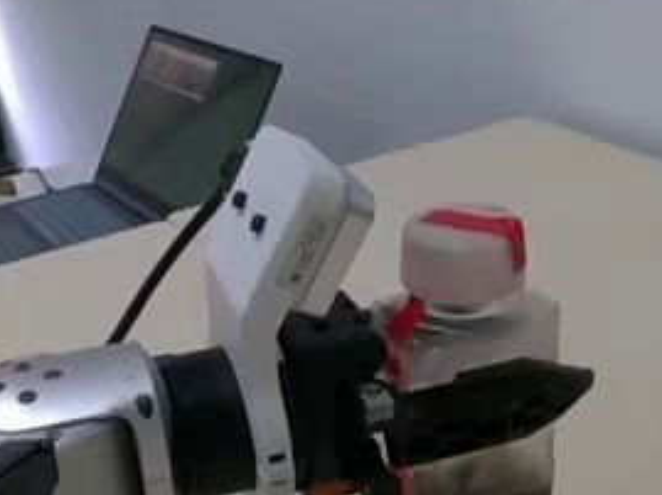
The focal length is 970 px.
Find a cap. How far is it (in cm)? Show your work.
Location: (461, 254)
Opposite edges: (402, 256), (525, 256)
Apparent size = 525 − 402 = 123 px
Real size ≈ 3.9 cm
Distance = focal length × real size ÷ apparent size = 970 × 3.9 ÷ 123 = 30.8 cm
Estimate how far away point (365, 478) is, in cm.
31.2
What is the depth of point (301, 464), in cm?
30.7
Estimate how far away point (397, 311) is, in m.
0.317
